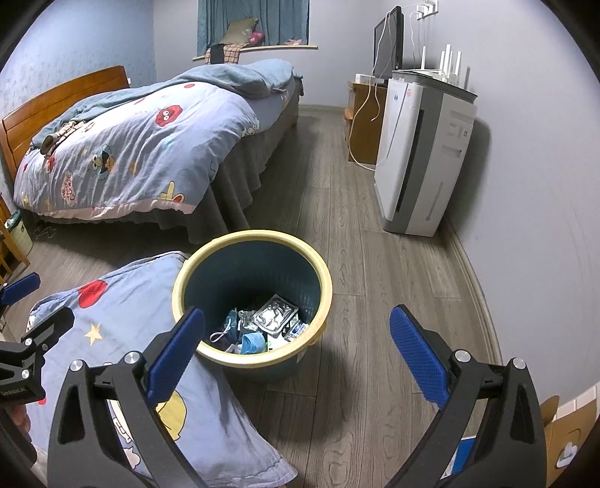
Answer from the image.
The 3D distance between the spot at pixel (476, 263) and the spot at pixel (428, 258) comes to 19.6cm.
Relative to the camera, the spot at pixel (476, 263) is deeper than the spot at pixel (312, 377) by 11.8cm.
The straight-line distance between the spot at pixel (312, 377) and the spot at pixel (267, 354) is 28.0cm.
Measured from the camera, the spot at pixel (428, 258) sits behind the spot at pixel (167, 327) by 44.5cm.
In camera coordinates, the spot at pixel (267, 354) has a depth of 27.3cm.
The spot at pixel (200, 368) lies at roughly 28.2cm from the camera.
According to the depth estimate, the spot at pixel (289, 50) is 203.2cm from the camera.
